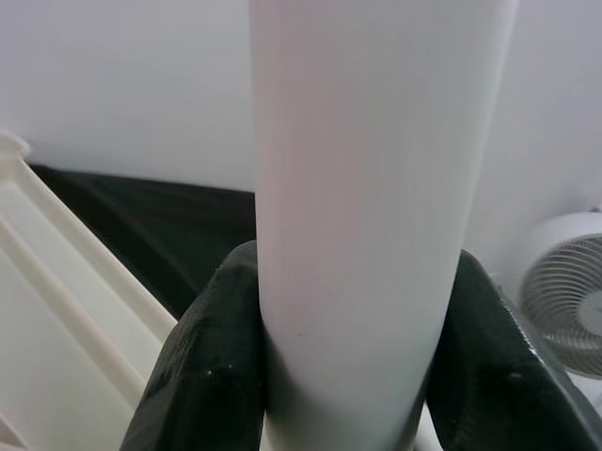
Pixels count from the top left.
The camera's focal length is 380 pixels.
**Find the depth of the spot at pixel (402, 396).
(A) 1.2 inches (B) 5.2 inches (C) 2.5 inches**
(C)

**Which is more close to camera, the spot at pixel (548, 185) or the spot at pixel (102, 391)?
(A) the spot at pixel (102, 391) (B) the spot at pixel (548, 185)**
(A)

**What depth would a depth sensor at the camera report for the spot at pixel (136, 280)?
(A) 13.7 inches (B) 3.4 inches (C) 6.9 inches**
(A)

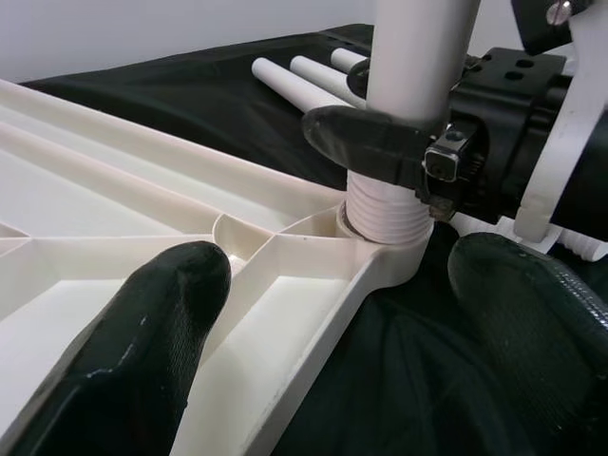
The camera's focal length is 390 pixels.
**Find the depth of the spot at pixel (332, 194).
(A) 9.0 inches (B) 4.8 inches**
(A)

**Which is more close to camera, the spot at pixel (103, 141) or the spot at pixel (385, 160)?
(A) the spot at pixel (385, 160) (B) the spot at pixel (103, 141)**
(A)

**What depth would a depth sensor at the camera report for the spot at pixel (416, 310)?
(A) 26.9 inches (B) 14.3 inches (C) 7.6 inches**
(C)

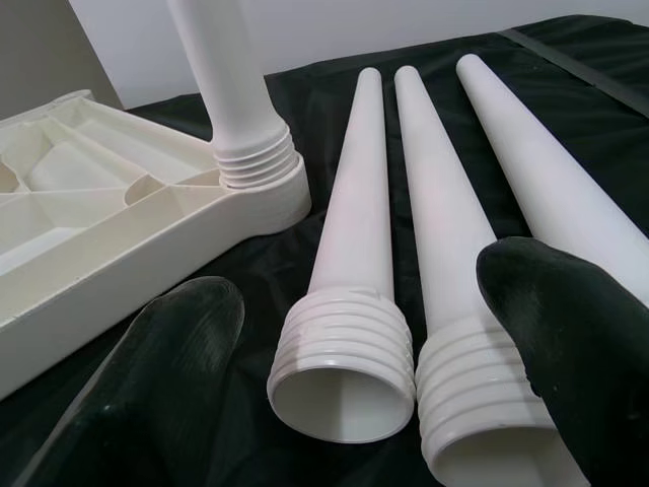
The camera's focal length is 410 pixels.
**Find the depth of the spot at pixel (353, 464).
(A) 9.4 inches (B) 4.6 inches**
(B)

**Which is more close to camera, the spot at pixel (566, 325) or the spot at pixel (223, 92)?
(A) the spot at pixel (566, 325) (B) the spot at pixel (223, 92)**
(A)

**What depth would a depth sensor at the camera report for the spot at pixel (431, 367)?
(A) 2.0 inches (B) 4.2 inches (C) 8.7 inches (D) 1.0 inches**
(B)

